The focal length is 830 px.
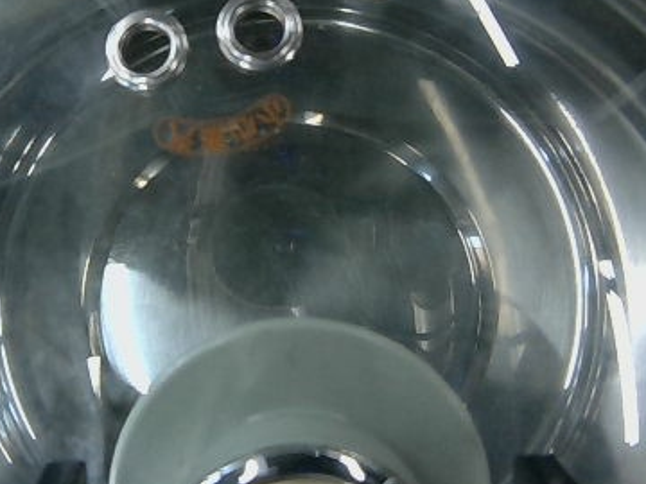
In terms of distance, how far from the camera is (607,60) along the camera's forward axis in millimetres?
186

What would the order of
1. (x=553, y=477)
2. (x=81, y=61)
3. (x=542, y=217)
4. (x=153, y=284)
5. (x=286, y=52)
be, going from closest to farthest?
(x=553, y=477)
(x=81, y=61)
(x=286, y=52)
(x=542, y=217)
(x=153, y=284)

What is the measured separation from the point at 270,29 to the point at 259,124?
4.4cm

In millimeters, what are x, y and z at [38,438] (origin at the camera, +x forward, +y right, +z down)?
(244, -84, 58)

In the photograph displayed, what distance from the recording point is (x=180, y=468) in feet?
0.457

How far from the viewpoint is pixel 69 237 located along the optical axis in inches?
9.53

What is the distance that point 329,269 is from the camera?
26.9 cm

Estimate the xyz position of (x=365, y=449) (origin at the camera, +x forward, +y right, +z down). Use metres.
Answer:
(0.132, 0.006, 0.032)

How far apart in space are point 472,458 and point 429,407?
1.3 cm

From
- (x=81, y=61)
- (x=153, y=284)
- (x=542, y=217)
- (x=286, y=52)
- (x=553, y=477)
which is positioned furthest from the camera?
(x=153, y=284)

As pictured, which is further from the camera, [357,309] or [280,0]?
[357,309]

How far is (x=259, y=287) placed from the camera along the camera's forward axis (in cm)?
26.7

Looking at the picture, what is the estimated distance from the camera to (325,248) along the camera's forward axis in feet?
0.878

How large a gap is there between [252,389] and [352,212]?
0.425 ft

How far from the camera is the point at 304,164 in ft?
0.842

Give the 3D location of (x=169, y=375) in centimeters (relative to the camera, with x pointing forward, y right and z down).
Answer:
(14.8, -2.7, 2.4)

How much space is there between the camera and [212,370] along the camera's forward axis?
0.146m

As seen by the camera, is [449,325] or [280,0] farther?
[449,325]

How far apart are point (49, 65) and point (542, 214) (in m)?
0.140

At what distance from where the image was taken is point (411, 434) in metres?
0.145

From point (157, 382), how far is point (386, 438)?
0.042m

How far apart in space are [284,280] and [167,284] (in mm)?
37

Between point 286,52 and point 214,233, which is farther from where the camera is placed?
point 214,233
